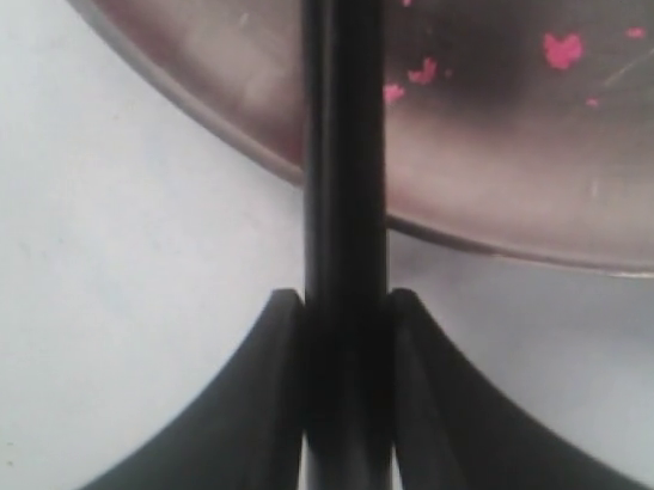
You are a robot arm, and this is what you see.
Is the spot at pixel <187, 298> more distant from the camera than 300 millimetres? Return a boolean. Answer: false
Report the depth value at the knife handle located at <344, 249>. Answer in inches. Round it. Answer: The depth is 4 inches.
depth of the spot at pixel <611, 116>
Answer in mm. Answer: The depth is 118 millimetres.
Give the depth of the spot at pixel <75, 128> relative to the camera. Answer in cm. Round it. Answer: 15 centimetres from the camera.
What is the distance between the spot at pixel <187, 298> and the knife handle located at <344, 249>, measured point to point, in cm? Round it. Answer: Around 6 centimetres.
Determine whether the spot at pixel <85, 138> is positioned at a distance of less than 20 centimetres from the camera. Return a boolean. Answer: true
